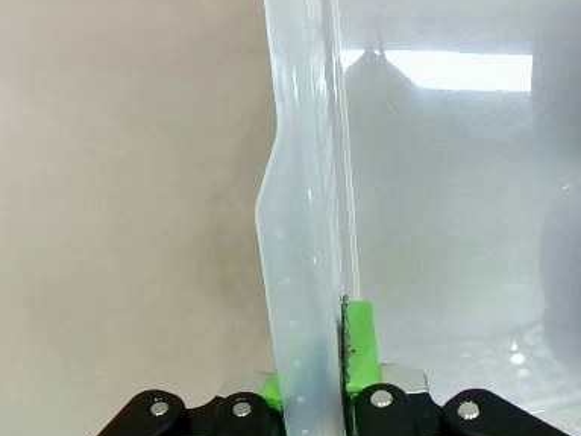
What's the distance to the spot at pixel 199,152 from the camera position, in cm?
Approximately 19.0 centimeters.
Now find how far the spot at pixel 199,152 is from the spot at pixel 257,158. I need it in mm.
21 millimeters or so.
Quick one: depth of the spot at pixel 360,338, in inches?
The camera is 5.3 inches from the spot at pixel 360,338.
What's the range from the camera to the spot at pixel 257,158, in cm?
About 18.9 centimeters from the camera.
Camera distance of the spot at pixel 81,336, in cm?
22.4 centimeters, roughly.
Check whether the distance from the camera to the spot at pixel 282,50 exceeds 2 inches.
yes
